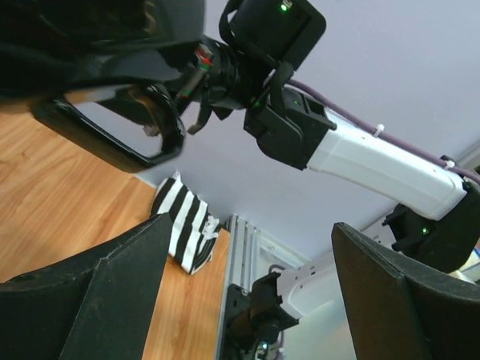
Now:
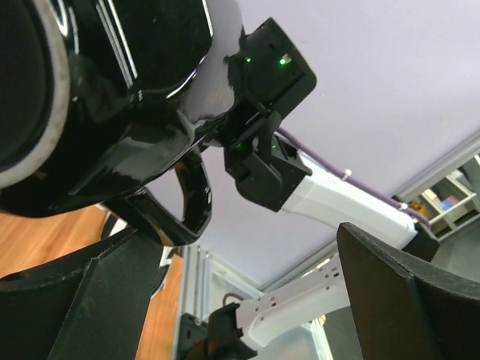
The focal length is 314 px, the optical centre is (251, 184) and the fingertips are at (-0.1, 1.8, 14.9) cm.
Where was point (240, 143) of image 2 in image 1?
[258, 101]
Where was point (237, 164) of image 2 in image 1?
[254, 121]
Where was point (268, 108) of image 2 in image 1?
[278, 60]
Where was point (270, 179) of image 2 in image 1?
[288, 133]
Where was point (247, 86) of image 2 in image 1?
[251, 40]
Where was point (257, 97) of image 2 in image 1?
[265, 49]
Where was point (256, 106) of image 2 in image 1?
[265, 58]
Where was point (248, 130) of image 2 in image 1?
[267, 88]
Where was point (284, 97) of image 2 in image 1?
[293, 46]
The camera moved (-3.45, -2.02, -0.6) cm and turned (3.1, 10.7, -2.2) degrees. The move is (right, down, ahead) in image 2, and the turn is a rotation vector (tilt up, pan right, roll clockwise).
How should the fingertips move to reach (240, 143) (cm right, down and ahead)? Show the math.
Same point in image 1: (258, 101)
Lens distortion: small
With the camera's turn undone = (258, 101) rotated by (-3.1, -10.7, 2.2) degrees = (202, 117)
Parallax in x = 202 - 240 = -38 px
Pixels from centre = 202 - 251 = -49 px
Depth = (focal length · move right - pixels from centre · move ahead) / parallax = (314 · (-3.45) - (-49) · (-0.6)) / (-38) = (-1083.3 - 29.4) / (-38) = -1112.7 / (-38) = 29.3 cm
Right of the camera = (x - centre x) · depth / focal length = (240 - 251) · 29.3 / 314 = -1.0 cm
Down from the camera = (y - centre y) · depth / focal length = (143 - 184) · 29.3 / 314 = -3.8 cm
From the fingertips = (right, down, depth) - fingertips = (-1.0, -3.8, 29.3) - (-0.1, 1.8, 14.9) = (-0.9, -5.6, 14.4) cm
Is that point where the fingertips would close? no
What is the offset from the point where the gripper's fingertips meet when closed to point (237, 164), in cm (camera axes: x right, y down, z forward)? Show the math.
Same point in image 1: (254, 121)
Lens distortion: small
With the camera's turn undone = (254, 121) rotated by (-3.1, -10.7, 2.2) degrees = (197, 137)
Parallax in x = 197 - 237 = -40 px
Pixels from centre = 197 - 251 = -54 px
Depth = (focal length · move right - pixels from centre · move ahead) / parallax = (314 · (-3.45) - (-54) · (-0.6)) / (-40) = (-1083.3 - 32.4) / (-40) = -1115.7 / (-40) = 27.9 cm
Right of the camera = (x - centre x) · depth / focal length = (237 - 251) · 27.9 / 314 = -1.2 cm
Down from the camera = (y - centre y) · depth / focal length = (164 - 184) · 27.9 / 314 = -1.8 cm
From the fingertips = (right, down, depth) - fingertips = (-1.2, -1.8, 27.9) - (-0.1, 1.8, 14.9) = (-1.1, -3.6, 13.0) cm
Is that point where the fingertips would close? no
